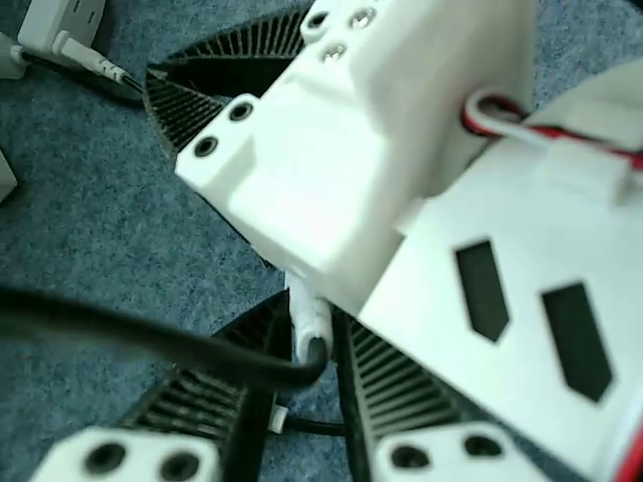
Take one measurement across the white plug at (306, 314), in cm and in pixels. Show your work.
Actual span ≈ 1.1 cm
Opposite edges: (290, 317), (330, 312)
Apparent span = √((330 - 290)² + (317 - 312)²) = 40 px
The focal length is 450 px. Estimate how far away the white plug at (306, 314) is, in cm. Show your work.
Depth = focal length × actual span / apparent span = 450 × 1.1 / 40 = 12.4 cm
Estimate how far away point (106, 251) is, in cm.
27.6
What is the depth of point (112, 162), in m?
0.288
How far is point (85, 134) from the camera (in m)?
0.297
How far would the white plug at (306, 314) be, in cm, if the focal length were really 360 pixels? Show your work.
Depth = focal length × actual span / apparent span = 360 × 1.1 / 40 = 9.9 cm
